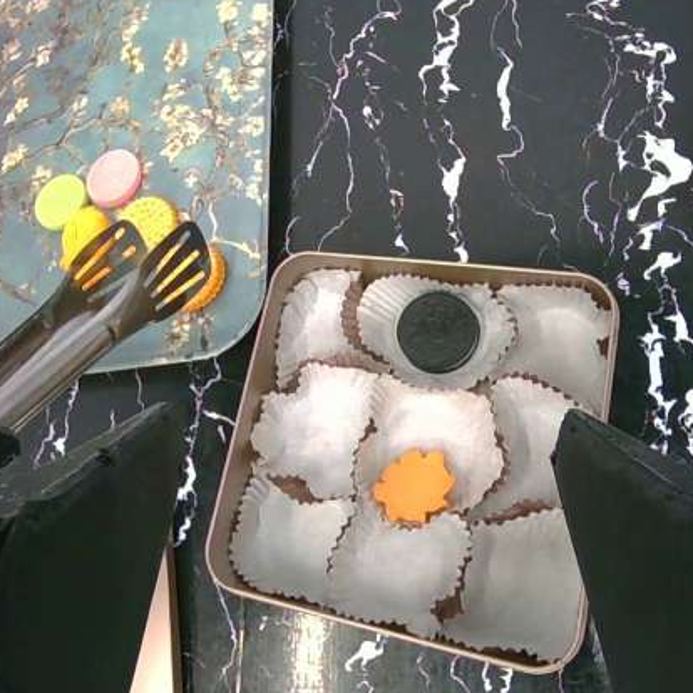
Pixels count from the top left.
Does dragging the pink cookie @ (116, 178) leftward take it away from the middle of the image?
Yes
Reading the image from its right edge, does the dark cookie @ (439, 333) come later than the green cookie @ (59, 200)?
No
Would 'it's to the right of the green cookie @ (59, 200)' be a correct hint for locating the orange leaf-shaped cookie @ (415, 486) in this photo?
Yes
If a text caption were centered exactly between the dark cookie @ (439, 333) and the pink cookie @ (116, 178), on which side of the caption would the pink cookie @ (116, 178) be: left or right?
Left
